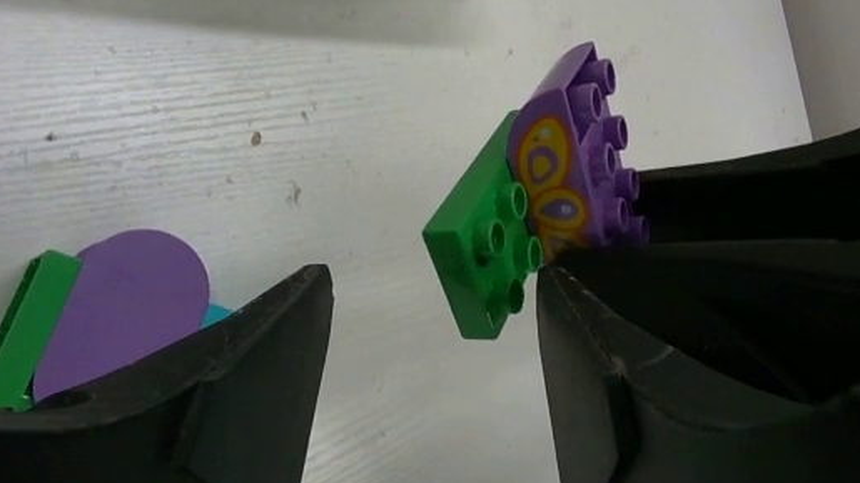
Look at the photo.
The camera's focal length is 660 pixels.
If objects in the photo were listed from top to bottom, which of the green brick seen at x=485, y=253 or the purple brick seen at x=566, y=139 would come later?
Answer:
the green brick
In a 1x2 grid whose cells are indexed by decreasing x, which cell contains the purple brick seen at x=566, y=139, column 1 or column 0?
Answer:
column 0
